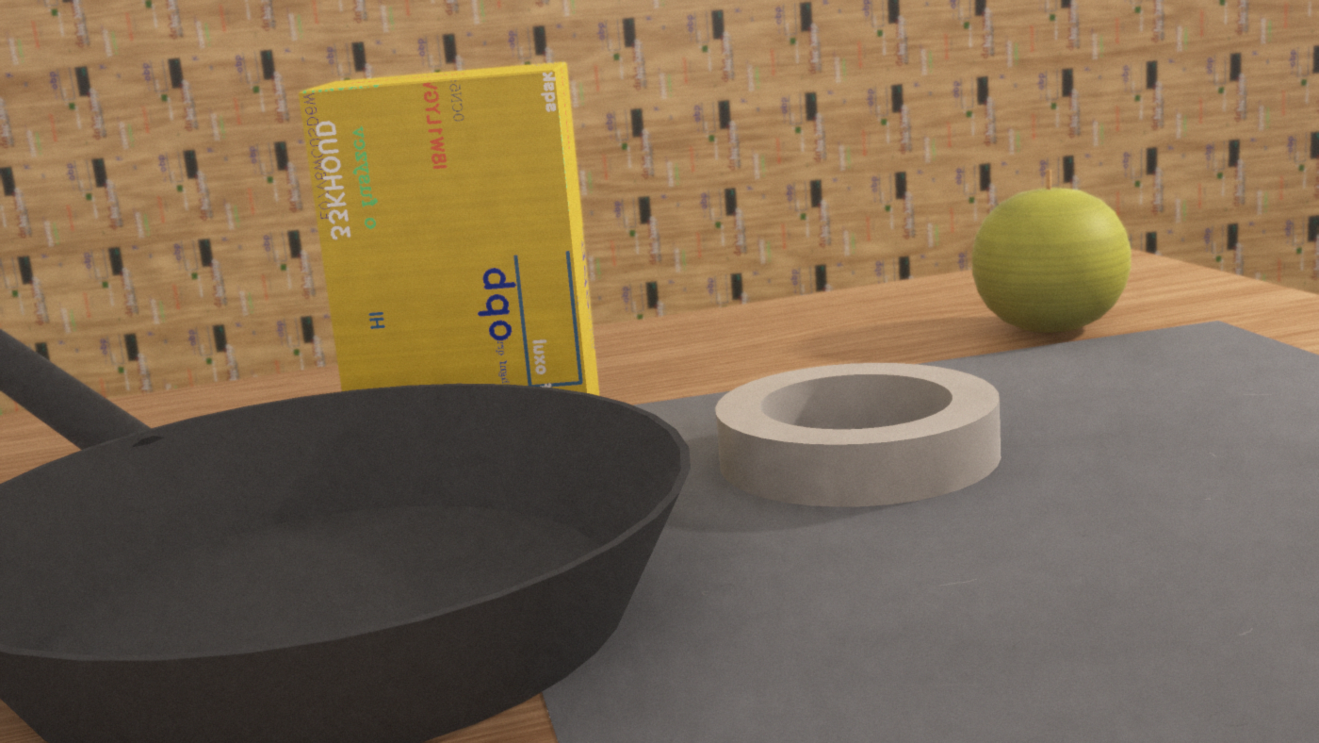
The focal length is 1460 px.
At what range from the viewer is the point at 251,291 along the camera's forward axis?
3643 mm

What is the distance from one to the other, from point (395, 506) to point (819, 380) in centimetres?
18.4

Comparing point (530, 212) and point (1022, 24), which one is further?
point (1022, 24)

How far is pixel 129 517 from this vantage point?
1.727 feet

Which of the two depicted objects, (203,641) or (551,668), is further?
(203,641)

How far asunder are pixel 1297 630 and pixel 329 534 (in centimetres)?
32.9

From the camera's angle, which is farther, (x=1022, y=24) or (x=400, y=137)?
(x=1022, y=24)

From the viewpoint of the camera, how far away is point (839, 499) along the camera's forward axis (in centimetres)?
53.2

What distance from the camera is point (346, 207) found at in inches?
22.87

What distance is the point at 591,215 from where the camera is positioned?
3666mm

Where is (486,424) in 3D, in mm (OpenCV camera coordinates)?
(-67, 21, 562)

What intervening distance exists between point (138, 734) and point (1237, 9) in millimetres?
3800

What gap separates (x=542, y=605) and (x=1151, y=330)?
1.507 feet

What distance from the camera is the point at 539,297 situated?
589 mm

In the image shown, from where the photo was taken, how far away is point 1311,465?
0.53 metres

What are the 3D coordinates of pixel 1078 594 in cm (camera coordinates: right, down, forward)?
(12.8, 6.8, 44.4)

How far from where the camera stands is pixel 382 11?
3501 mm
